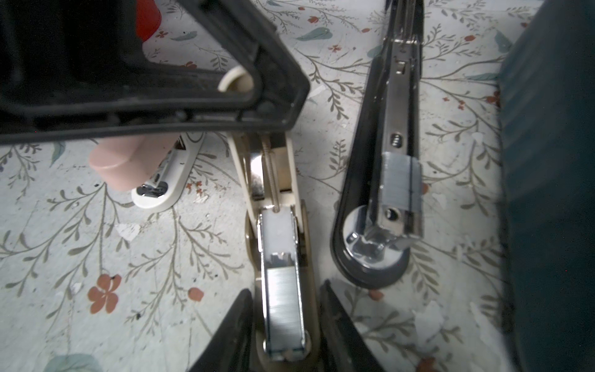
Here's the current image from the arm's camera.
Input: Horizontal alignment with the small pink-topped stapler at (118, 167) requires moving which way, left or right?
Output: left
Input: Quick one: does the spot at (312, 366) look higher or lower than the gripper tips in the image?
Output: lower
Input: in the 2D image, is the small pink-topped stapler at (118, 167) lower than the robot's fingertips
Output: no
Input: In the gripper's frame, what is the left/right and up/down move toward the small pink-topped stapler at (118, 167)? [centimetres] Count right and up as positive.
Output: -7.4, 5.1
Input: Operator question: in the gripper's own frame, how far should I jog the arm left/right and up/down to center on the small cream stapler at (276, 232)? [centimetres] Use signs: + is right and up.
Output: -0.3, 3.0
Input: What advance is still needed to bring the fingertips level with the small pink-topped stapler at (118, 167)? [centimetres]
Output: 2.5
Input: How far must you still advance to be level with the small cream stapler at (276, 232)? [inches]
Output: 0.3
